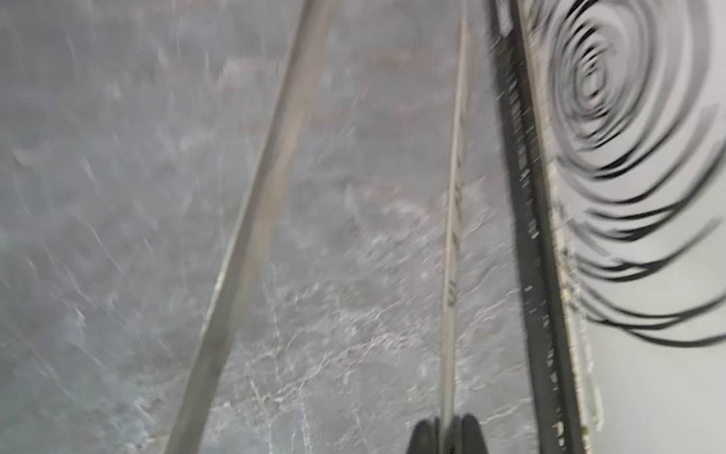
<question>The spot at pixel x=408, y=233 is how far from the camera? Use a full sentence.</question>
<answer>Seen from the camera, the spot at pixel x=408, y=233 lies at a depth of 0.246 m.</answer>
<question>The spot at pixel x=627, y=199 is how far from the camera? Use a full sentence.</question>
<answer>Seen from the camera, the spot at pixel x=627, y=199 lies at a depth of 0.233 m.</answer>
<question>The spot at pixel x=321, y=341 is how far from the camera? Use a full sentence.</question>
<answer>Seen from the camera, the spot at pixel x=321, y=341 lies at a depth of 0.233 m.</answer>
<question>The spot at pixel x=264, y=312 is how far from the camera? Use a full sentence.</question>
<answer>Seen from the camera, the spot at pixel x=264, y=312 lies at a depth of 0.231 m.</answer>
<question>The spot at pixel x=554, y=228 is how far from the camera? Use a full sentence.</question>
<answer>Seen from the camera, the spot at pixel x=554, y=228 lies at a depth of 0.304 m.</answer>
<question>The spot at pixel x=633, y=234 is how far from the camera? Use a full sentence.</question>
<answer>Seen from the camera, the spot at pixel x=633, y=234 lies at a depth of 0.230 m.</answer>
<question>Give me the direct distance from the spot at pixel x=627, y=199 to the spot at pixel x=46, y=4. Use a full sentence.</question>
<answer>The distance separating the spot at pixel x=627, y=199 and the spot at pixel x=46, y=4 is roughly 0.311 m.</answer>
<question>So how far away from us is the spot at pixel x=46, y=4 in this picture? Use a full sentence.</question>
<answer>The distance from the camera to the spot at pixel x=46, y=4 is 0.234 m.</answer>
